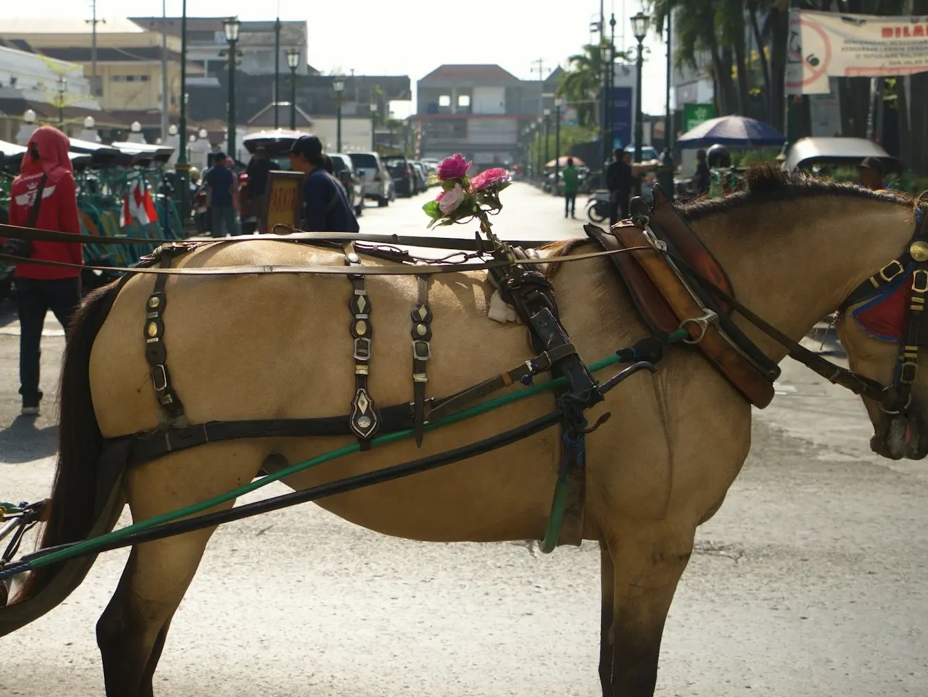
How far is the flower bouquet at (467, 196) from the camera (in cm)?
430.5
